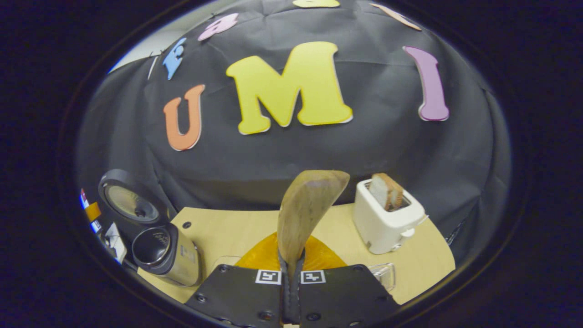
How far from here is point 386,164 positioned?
0.405m

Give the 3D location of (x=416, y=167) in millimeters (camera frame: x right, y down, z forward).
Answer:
(460, -1, 400)

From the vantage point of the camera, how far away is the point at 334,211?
1.712 ft

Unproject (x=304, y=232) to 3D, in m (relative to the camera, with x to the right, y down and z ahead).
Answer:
(0.007, 0.047, 0.085)

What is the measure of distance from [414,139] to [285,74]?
1.538 feet

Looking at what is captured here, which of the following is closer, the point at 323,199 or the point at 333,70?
the point at 323,199

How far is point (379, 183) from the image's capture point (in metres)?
0.350

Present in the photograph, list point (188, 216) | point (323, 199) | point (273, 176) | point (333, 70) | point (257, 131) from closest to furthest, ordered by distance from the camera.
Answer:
point (323, 199)
point (333, 70)
point (257, 131)
point (273, 176)
point (188, 216)

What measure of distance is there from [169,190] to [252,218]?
2.095ft

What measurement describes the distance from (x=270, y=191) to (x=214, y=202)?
0.327 meters

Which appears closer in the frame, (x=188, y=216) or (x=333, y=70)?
(x=333, y=70)

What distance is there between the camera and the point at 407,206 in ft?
0.896

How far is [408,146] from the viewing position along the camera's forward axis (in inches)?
14.18

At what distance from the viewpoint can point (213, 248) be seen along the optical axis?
15.07 inches

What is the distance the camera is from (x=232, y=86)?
0.396 metres

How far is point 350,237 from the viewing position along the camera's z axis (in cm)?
38.3

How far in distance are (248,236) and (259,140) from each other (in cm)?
37.7

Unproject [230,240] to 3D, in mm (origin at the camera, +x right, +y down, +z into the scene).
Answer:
(-224, 296, 425)

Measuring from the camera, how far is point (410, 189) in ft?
1.523

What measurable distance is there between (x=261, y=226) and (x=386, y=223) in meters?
0.421

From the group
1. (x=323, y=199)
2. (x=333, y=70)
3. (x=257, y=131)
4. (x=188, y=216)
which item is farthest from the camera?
(x=188, y=216)

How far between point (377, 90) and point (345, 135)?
190 millimetres

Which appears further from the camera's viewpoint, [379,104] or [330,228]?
[330,228]
